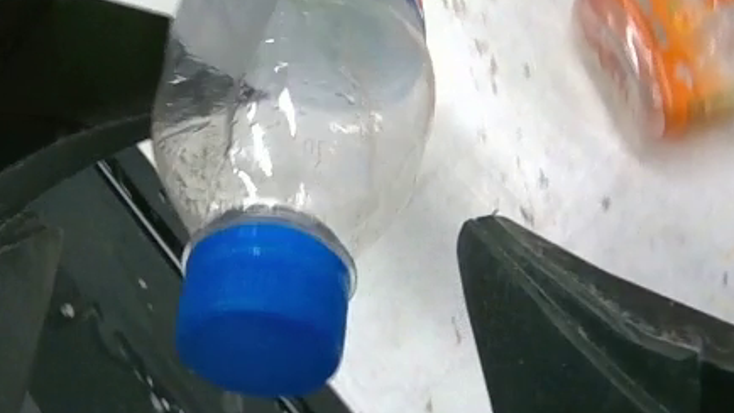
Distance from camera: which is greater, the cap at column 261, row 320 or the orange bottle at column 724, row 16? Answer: orange bottle
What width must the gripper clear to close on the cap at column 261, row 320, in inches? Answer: 1.1
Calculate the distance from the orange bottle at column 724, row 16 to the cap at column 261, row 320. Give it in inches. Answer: 14.2
